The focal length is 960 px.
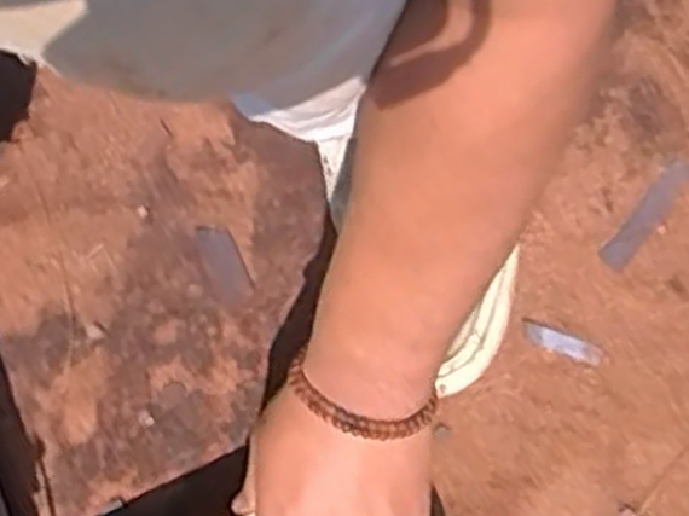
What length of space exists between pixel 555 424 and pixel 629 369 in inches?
2.28

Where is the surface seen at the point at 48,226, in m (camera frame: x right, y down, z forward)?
(-0.197, -0.022, 0.644)

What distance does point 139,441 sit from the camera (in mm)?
618

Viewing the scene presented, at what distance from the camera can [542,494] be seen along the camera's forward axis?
0.604 m

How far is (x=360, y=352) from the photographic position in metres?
0.414

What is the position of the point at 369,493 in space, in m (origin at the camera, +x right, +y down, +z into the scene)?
(0.011, 0.108, 0.459)

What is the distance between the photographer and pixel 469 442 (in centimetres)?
60.5

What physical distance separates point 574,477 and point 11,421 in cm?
35.6

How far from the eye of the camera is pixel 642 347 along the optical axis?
61.0 cm

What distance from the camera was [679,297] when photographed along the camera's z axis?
24.06 inches

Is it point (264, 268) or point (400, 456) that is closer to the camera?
point (400, 456)

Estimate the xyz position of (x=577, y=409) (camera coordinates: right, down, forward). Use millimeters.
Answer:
(144, 92, 606)

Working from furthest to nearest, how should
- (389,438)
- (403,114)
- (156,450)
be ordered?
(156,450), (389,438), (403,114)

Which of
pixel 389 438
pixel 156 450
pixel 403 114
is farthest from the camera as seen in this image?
pixel 156 450

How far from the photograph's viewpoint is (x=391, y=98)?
33.0cm

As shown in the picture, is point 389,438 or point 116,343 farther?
point 116,343

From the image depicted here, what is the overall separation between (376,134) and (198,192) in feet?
1.034

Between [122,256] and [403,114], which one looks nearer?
[403,114]

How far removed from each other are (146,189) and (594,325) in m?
0.304

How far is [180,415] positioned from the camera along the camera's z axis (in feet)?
2.031

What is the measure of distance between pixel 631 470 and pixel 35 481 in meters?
0.370

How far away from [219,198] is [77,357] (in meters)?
0.136

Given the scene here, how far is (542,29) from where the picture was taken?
0.273 meters
